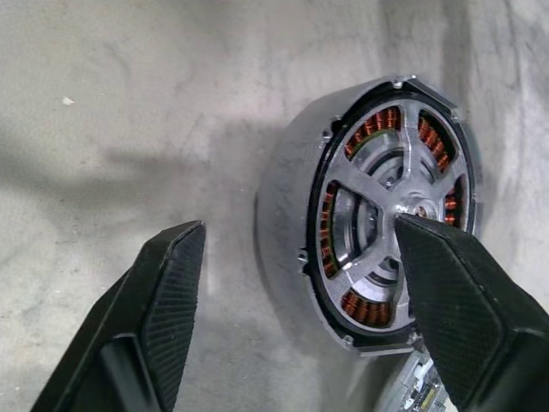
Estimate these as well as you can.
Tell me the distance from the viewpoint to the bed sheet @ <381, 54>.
I don't see any bed sheet in this image.
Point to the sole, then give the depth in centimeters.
I can't spot any sole.
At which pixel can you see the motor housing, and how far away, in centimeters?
<283, 207>, 11.7 centimetres
